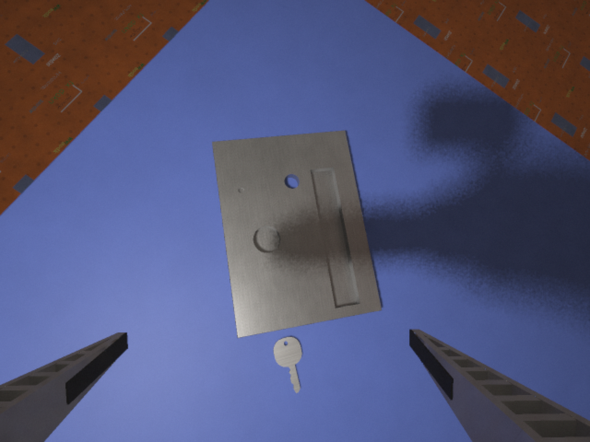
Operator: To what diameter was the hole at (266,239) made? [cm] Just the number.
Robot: 2.6
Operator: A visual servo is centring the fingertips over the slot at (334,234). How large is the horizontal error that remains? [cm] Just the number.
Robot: 10.9
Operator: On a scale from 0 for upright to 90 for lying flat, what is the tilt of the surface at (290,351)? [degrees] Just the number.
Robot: 90
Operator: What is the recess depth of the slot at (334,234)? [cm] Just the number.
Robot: 1.0
